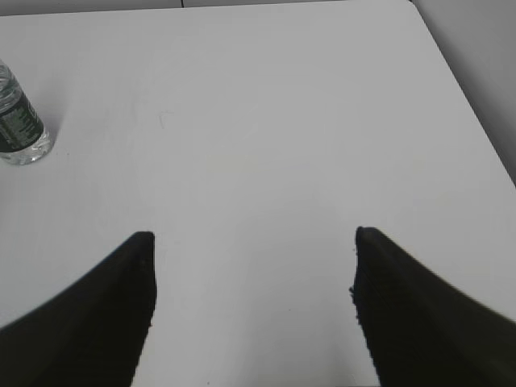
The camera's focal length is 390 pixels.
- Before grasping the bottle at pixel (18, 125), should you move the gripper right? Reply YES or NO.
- NO
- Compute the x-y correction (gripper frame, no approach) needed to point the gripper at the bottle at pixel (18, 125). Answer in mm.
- 233 millimeters to the left / 44 millimeters down
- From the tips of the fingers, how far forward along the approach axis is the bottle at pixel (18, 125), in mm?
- around 293 millimeters
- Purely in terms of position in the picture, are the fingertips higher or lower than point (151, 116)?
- lower
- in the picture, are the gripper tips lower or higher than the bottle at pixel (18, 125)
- lower
